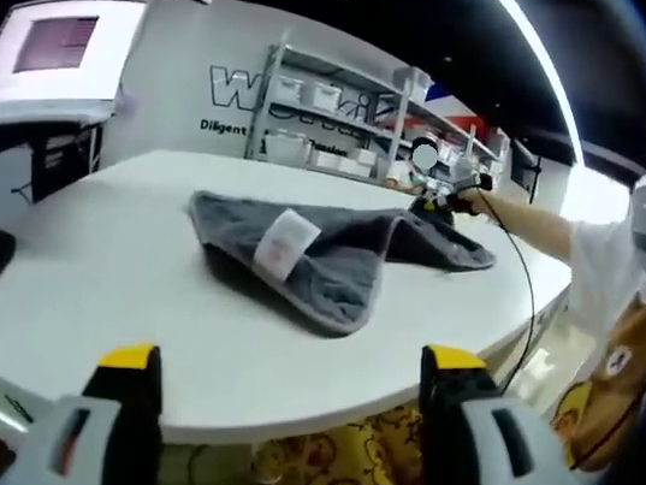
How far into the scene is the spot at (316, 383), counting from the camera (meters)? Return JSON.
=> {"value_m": 0.129}
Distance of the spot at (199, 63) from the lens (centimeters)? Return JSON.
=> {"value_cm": 193.0}
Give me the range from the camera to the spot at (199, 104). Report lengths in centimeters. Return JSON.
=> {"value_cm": 215.1}
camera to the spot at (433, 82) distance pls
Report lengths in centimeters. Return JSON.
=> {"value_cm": 333.9}
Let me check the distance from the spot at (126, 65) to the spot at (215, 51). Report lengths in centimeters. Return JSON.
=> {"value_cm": 100.3}
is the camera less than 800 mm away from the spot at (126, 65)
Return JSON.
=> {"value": false}
